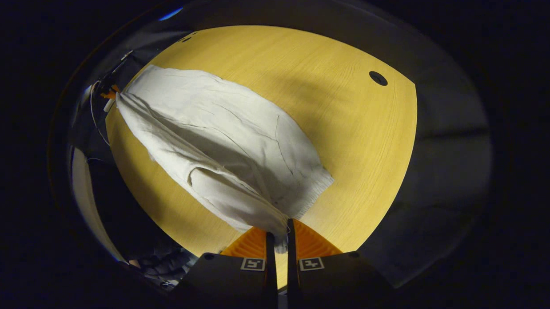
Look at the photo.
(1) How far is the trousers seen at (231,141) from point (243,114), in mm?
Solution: Straight line: 53 millimetres.
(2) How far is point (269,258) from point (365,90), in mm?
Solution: Straight line: 357 millimetres.
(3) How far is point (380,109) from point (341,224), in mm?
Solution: Straight line: 271 millimetres.
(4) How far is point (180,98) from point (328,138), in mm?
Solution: Straight line: 294 millimetres.
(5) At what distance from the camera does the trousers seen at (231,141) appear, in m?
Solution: I'd estimate 0.208 metres.
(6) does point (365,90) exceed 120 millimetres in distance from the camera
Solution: Yep
